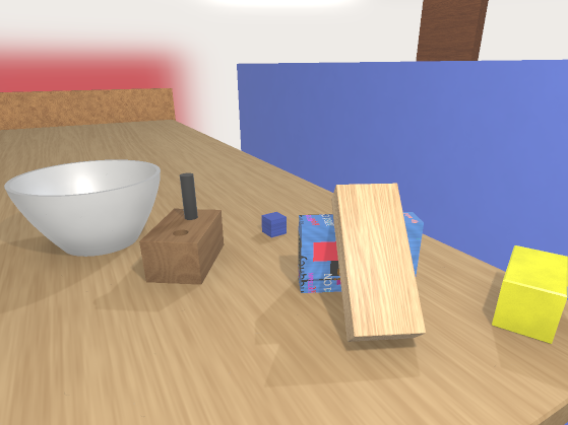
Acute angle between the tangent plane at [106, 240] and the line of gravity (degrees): 30
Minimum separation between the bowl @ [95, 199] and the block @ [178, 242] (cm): 3
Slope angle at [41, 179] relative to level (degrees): 77
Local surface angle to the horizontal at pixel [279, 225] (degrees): 90
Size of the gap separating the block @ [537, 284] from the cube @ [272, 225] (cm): 27
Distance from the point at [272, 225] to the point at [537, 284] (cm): 31
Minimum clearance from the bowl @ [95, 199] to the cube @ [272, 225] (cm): 14
